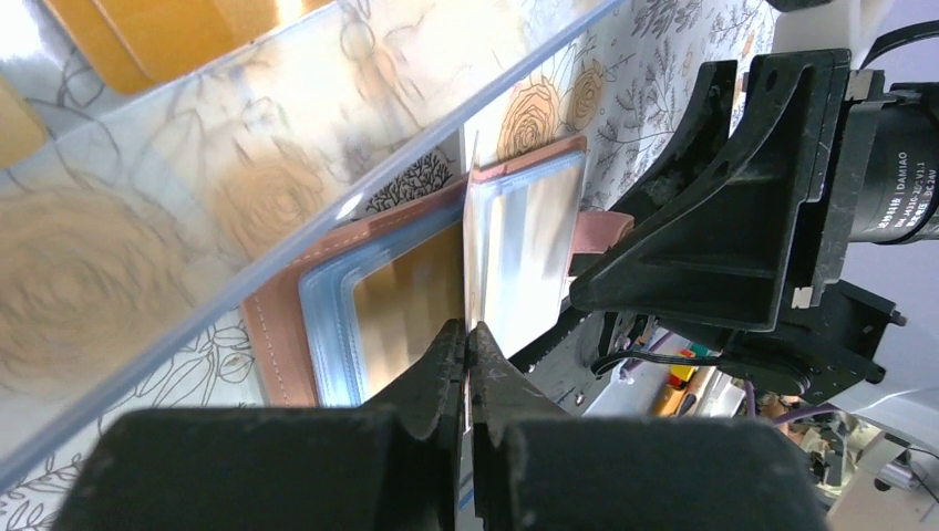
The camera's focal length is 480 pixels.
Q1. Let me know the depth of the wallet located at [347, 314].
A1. The camera is 142 millimetres from the wallet located at [347, 314].

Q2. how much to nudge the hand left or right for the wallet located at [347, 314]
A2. 35 millimetres to the left, more or less.

